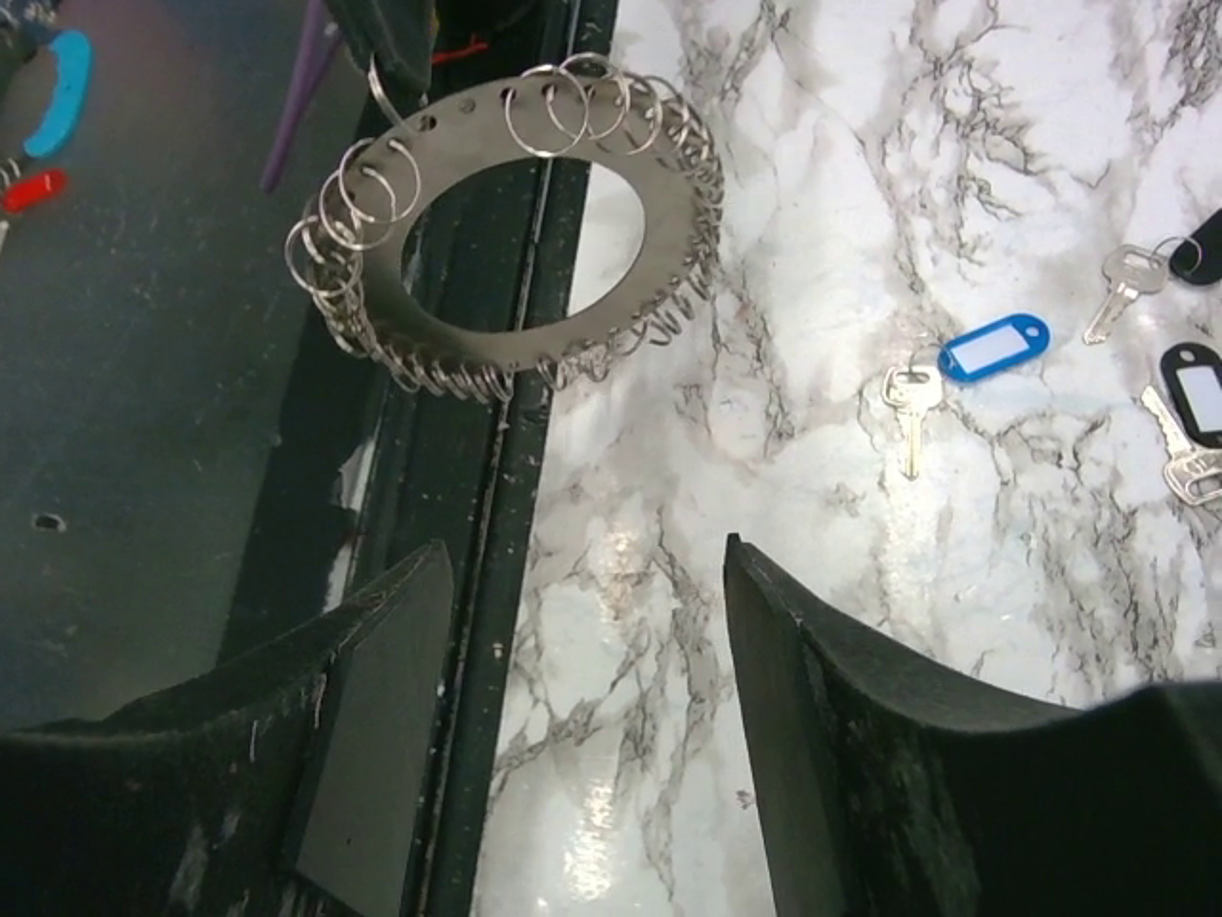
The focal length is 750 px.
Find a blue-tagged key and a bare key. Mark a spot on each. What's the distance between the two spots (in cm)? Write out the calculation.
Blue-tagged key: pixel (978, 354), depth ≈ 33.0 cm
Bare key: pixel (1180, 469), depth ≈ 30.0 cm
Difference in the image plane ≈ 8.5 cm
Depth difference = 33.0 - 30.0 = 3.0 cm
Straight-line distance = sqrt(difference in the image plane^2 + depth difference^2) = sqrt(8.5^2 + 3.0^2) = 9.0 cm
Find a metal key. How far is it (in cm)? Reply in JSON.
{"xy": [909, 386], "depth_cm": 33.7}
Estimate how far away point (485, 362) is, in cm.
26.9
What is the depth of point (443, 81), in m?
0.459
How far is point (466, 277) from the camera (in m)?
0.412
